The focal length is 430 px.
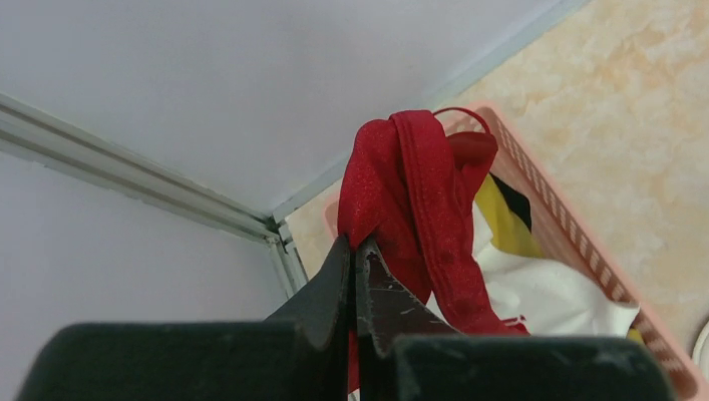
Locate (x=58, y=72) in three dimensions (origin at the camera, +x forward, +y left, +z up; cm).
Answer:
(35.6, 24.7, 10.7)

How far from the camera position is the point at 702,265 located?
36.6 cm

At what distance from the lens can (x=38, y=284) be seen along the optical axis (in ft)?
1.04

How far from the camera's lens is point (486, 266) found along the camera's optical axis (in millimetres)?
385

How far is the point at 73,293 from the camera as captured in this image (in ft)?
1.10

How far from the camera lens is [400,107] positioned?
0.56 metres

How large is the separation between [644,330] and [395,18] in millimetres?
358

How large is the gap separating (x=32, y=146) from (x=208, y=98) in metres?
0.16

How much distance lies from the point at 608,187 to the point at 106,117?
0.49 metres

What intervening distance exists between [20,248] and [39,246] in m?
0.01

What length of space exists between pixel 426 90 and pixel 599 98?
19.8 cm

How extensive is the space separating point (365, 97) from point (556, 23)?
23.9 centimetres

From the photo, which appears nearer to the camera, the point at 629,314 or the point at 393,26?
the point at 629,314

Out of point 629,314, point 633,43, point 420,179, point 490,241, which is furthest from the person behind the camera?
point 633,43

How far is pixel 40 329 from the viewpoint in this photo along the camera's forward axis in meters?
0.30

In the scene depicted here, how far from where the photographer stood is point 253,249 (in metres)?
0.60

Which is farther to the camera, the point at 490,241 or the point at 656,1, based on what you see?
the point at 656,1

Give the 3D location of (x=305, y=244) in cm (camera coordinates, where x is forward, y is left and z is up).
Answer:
(56.3, 6.3, -5.6)

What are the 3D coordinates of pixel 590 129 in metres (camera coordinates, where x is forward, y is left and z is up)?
(0.444, -0.244, 0.073)

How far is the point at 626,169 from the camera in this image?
41.7 cm

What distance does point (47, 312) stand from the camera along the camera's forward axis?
12.17 inches

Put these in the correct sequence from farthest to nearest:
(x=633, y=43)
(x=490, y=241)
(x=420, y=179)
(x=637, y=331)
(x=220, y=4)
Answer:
(x=633, y=43), (x=490, y=241), (x=220, y=4), (x=637, y=331), (x=420, y=179)

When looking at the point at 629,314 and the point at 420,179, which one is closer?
the point at 420,179
